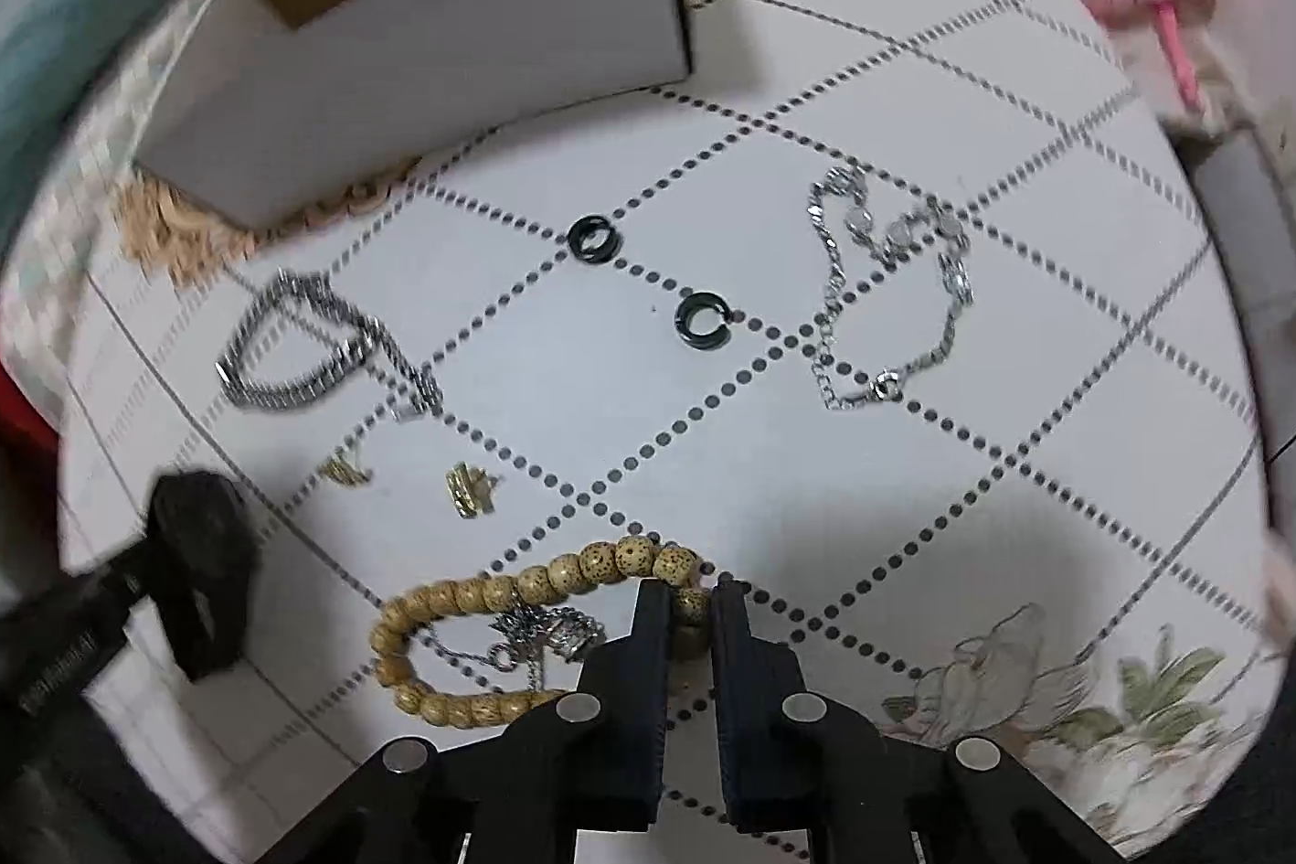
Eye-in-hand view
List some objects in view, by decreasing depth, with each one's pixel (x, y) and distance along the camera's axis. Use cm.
- silver chain bracelet: [313, 291], 15.9 cm
- gold earring: [337, 468], 15.1 cm
- black hoop earring: [593, 240], 14.8 cm
- gold earring: [470, 489], 14.4 cm
- black hoop earring: [691, 304], 14.2 cm
- silver charm necklace: [569, 634], 13.6 cm

